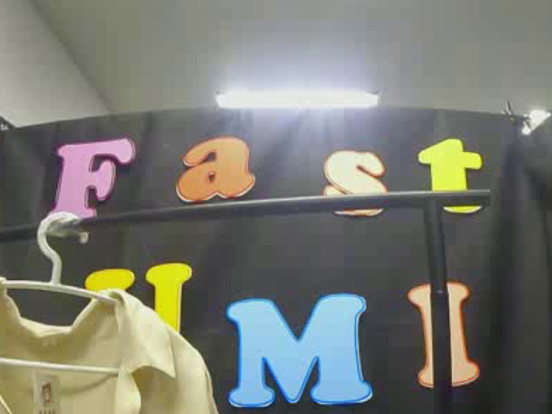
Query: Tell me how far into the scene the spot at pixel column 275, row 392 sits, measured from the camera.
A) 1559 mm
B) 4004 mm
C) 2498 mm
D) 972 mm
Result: D)
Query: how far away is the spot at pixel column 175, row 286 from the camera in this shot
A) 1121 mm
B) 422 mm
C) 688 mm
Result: A)
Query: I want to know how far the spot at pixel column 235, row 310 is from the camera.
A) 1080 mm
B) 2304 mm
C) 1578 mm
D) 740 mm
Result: A)
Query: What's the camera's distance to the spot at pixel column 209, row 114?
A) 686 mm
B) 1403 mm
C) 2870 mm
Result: B)
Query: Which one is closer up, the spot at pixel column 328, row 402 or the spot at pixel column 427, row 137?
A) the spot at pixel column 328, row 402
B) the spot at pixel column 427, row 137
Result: A)
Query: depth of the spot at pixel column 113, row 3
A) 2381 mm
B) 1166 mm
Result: A)
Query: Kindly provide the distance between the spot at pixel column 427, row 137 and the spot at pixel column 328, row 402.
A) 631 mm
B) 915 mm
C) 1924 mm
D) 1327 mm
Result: B)
